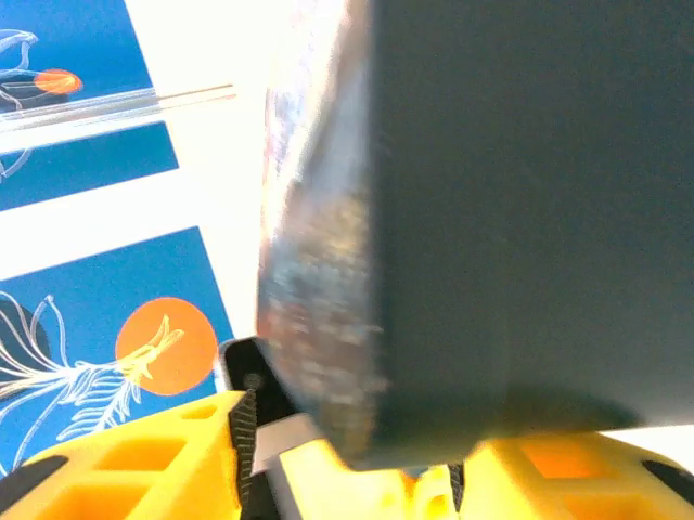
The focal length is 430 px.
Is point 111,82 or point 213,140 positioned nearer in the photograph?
point 111,82

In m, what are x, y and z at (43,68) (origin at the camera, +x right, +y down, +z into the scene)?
(-0.444, -0.282, 0.622)

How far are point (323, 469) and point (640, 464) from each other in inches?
3.17

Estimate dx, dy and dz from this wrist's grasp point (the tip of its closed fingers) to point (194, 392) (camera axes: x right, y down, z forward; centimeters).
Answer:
(-25.5, 19.1, 62.3)

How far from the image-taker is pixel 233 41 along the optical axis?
61.3cm

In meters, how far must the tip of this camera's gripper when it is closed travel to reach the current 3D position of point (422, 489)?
0.044

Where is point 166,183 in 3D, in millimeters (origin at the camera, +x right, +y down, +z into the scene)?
(-323, -138, 768)

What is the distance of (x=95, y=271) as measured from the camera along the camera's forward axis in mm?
715

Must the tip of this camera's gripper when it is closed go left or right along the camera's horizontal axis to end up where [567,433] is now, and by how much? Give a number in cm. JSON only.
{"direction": "right", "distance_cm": 3.6}

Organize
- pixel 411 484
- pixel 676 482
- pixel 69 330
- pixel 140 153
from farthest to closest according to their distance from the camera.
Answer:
1. pixel 140 153
2. pixel 69 330
3. pixel 411 484
4. pixel 676 482

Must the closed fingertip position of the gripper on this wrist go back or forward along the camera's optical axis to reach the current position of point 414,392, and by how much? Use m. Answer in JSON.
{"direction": "back", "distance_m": 0.036}

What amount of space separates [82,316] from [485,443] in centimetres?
78.0

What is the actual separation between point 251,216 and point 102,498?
0.755m

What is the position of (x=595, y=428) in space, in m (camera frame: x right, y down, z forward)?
(0.041, 0.028, 0.070)

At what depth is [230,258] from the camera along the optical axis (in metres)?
0.771

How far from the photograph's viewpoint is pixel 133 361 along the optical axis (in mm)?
704

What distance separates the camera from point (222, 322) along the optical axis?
0.748 metres

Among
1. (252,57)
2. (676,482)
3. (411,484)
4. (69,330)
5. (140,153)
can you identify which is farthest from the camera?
(140,153)

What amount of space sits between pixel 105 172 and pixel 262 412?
0.712 meters

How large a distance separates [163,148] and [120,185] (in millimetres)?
100

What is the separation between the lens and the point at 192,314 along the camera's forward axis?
2.424 feet

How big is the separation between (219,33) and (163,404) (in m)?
0.608

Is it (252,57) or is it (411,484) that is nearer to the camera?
(411,484)

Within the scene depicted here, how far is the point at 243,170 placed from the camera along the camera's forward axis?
80.5 centimetres

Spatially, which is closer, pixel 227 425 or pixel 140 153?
pixel 227 425

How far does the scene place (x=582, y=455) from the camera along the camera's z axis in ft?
0.217

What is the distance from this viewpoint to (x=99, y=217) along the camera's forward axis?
732 mm
